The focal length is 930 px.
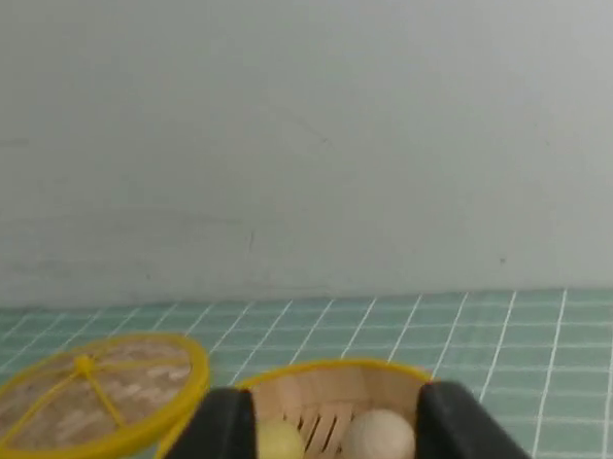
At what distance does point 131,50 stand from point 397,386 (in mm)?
454

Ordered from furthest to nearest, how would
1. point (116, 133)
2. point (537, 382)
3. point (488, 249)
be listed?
point (116, 133)
point (488, 249)
point (537, 382)

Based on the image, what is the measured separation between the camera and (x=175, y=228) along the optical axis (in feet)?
3.469

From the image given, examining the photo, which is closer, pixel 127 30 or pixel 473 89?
pixel 473 89

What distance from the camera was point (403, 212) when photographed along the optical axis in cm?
94.7

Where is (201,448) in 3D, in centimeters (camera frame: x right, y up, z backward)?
(-1.1, -2.3, -9.7)

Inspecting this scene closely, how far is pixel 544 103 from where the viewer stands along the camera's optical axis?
84.0cm

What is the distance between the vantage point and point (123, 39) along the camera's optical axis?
3.115ft

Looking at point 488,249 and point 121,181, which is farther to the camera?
point 121,181

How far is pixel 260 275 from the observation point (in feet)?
3.451

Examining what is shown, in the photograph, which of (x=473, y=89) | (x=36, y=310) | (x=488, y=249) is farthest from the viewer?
(x=36, y=310)

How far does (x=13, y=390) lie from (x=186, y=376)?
181 mm

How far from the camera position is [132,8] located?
36.43 inches

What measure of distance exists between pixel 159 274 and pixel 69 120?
0.683 ft

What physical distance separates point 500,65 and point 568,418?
313 millimetres

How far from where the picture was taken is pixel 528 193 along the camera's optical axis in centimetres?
89.3

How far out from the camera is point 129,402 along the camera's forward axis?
85.0 centimetres

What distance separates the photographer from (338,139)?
92.9 centimetres

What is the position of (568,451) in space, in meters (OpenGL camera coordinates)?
(0.190, -0.162, -0.687)

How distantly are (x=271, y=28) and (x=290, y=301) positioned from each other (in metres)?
0.322

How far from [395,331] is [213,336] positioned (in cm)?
20.7

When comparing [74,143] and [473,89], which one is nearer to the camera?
[473,89]

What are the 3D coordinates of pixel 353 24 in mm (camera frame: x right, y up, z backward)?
(44, 190, -859)
